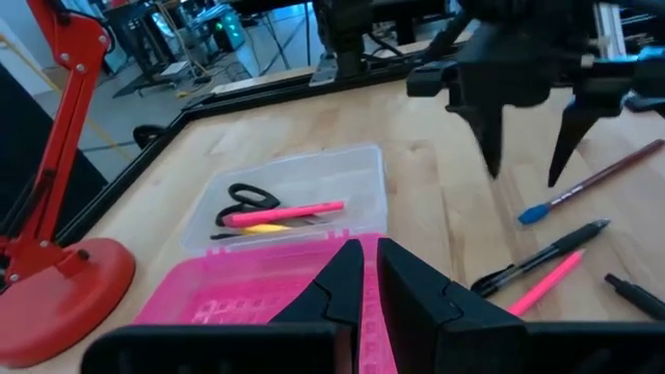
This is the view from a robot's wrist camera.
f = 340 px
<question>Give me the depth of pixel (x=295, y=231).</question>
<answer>That's 32.8 centimetres.</answer>
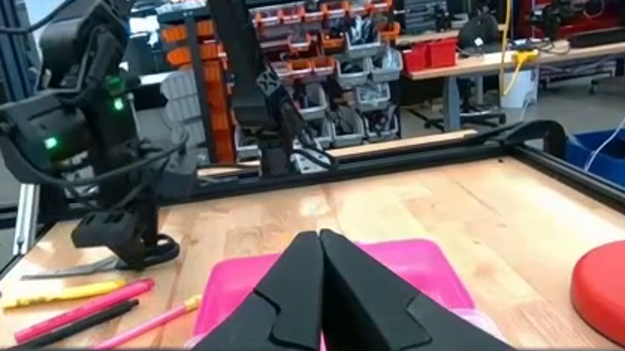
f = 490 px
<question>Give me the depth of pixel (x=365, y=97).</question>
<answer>That's 218.3 centimetres.</answer>
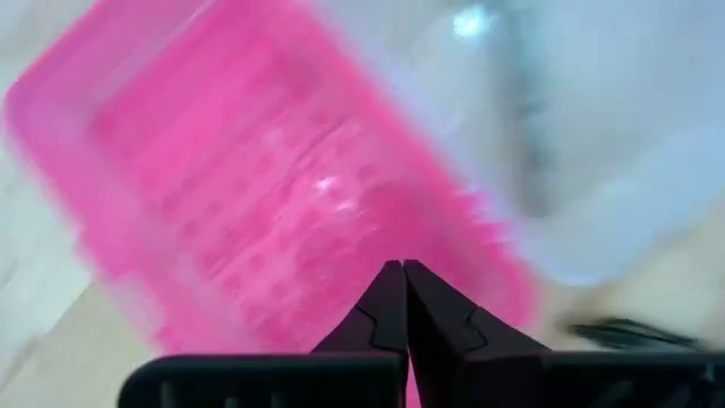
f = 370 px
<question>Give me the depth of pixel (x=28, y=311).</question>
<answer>That's 19.3 centimetres.</answer>
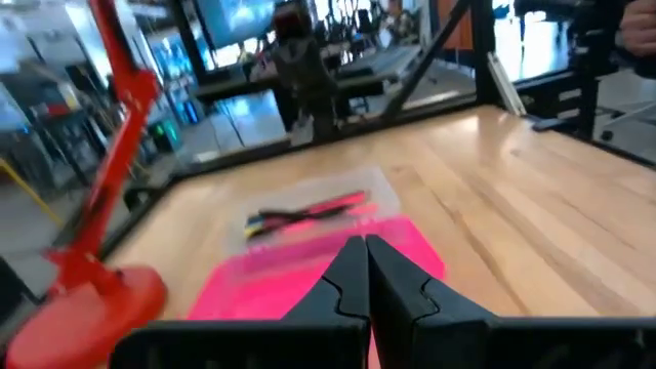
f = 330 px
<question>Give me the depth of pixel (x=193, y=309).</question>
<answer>That's 34.3 centimetres.</answer>
